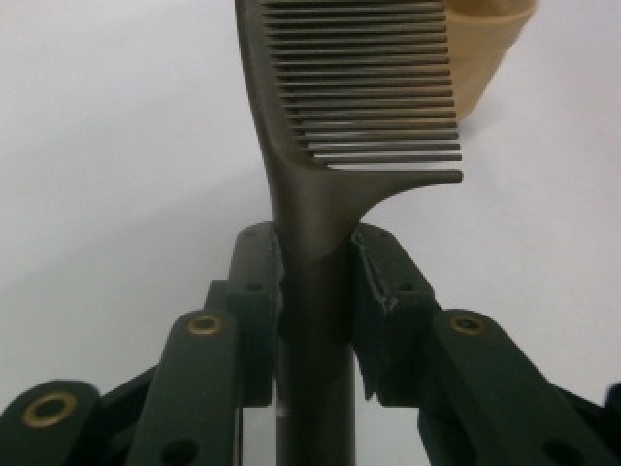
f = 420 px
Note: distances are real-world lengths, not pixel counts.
### How far is the spot at pixel <334, 332> located from the spot at pixel <315, 200>?
2.8 centimetres

### From this vantage point, how far off is the spot at pixel <33, 233>?
16.3 centimetres

### I'd like to know the distance between the spot at pixel <63, 307> and the spot at pixel <295, 173>.
12.1 centimetres

### How far is the spot at pixel <224, 187> from where the picture was taken?
19.9 centimetres

### What's the distance to the spot at pixel <303, 362> from the camera position?
8.9 centimetres

